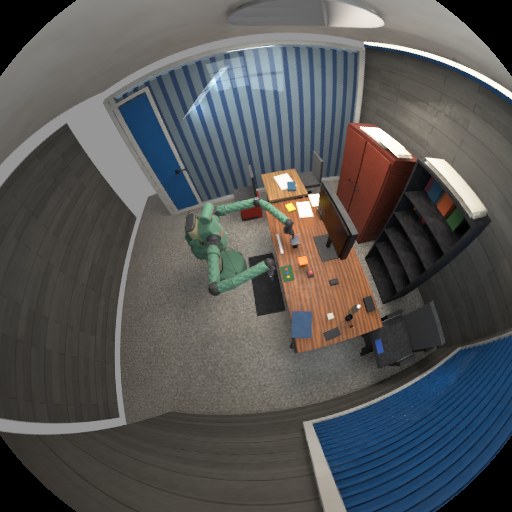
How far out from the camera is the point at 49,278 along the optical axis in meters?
1.486

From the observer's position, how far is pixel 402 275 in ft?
6.417

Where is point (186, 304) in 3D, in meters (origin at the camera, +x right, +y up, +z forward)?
(-1.087, -0.758, 2.745)

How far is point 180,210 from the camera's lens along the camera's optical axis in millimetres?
3736

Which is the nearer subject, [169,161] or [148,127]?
[148,127]

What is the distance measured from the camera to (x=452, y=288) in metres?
1.466

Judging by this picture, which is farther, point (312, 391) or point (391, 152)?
point (312, 391)

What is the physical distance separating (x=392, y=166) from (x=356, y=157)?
28.43 inches

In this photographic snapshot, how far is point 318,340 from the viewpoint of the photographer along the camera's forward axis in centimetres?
157.0

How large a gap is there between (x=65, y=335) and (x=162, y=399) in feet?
5.714

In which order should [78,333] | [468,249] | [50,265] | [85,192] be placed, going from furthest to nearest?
[85,192], [78,333], [50,265], [468,249]

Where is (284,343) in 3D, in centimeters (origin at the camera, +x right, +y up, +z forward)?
(37.3, -114.4, 226.5)

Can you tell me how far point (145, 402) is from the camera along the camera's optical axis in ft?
6.445

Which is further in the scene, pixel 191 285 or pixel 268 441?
pixel 191 285

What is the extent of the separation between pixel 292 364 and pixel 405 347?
1416 millimetres

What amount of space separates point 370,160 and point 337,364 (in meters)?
2.600

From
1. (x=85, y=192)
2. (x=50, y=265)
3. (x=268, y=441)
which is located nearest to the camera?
(x=268, y=441)

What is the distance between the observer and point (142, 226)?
12.689 feet

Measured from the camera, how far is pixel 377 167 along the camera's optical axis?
171.7 cm

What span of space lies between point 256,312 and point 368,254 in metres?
1.885

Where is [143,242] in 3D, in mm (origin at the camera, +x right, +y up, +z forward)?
(-2447, 294, 3592)

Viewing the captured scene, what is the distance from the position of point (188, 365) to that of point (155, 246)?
239.0 cm

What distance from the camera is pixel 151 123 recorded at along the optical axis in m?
2.063
